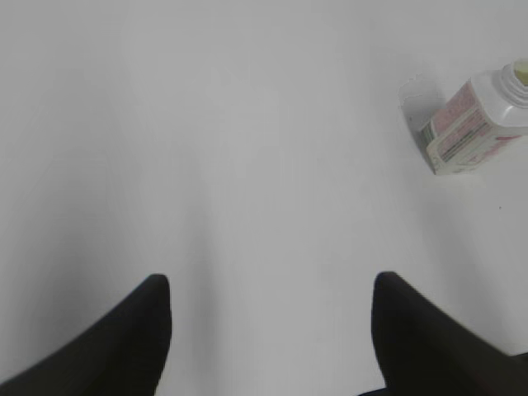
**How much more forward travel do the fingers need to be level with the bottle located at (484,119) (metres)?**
0.212 metres in the pointing direction.

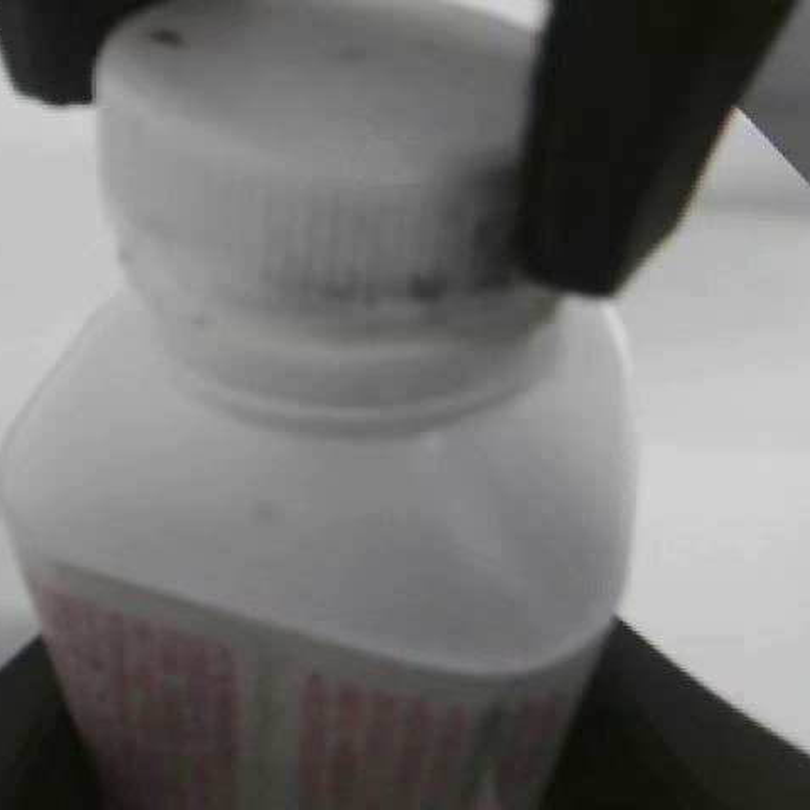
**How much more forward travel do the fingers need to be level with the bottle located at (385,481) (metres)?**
0.049 metres in the pointing direction.

